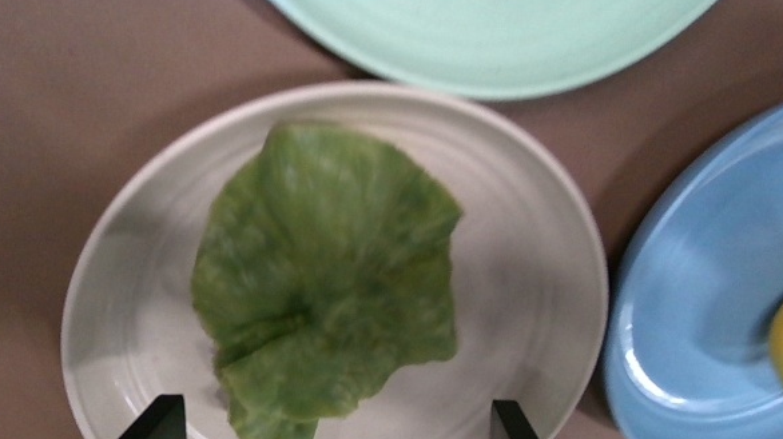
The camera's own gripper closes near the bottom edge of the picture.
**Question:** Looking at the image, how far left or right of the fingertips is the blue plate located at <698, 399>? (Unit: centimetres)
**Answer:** 17.7 cm right

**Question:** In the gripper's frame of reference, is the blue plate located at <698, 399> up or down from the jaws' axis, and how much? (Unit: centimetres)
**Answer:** 3.4 cm down

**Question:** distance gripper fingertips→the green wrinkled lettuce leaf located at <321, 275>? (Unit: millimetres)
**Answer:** 48 mm

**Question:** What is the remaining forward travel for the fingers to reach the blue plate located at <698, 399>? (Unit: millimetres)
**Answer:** 96 mm

